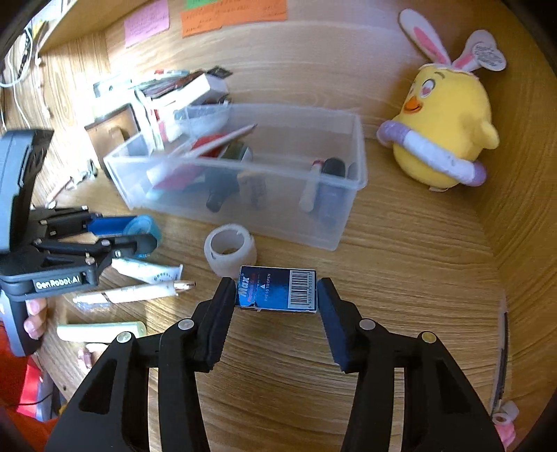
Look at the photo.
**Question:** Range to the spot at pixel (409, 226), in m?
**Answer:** 0.193 m

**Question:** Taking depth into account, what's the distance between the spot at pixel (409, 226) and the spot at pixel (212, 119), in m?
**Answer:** 0.295 m

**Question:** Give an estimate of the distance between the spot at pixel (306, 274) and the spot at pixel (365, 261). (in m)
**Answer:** 0.073 m

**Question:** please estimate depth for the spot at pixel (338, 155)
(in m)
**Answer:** 0.264 m

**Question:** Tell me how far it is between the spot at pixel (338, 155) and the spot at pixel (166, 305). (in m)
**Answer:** 0.259 m

